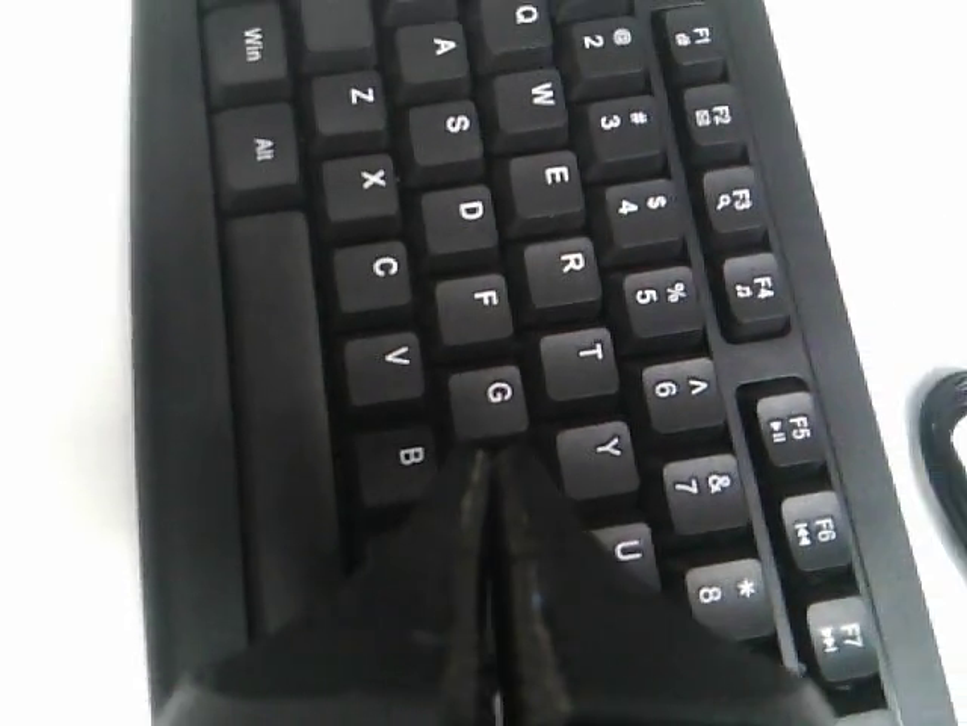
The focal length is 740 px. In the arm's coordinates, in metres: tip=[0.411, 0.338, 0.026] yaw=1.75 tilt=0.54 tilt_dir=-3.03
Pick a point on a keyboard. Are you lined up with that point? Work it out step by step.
Keyboard: pixel (434, 226)
Where the gripper would land: (484, 531)
Offset right in the image ≈ -0.011 m
Offset up in the image ≈ 0.059 m
Image right, in the arm's axes = (cos(yaw), sin(yaw)) = (cos(1.75), sin(1.75)) = (-0.178, 0.984)
Image up, in the arm's axes = (-sin(yaw), cos(yaw)) = (-0.984, -0.178)
Move = offset right * image right + offset up * image up = -0.011 * (-0.178, 0.984) + 0.059 * (-0.984, -0.178) = (-0.056, -0.021) m
Target = tip + move = (0.411, 0.338) + (-0.056, -0.021) = (0.355, 0.317) m
Distance to move = sqrt((-0.056)^2 + (-0.021)^2) = 0.060 m
Lined up (within 0.02 m)? 0.060 >= 0.02, so no
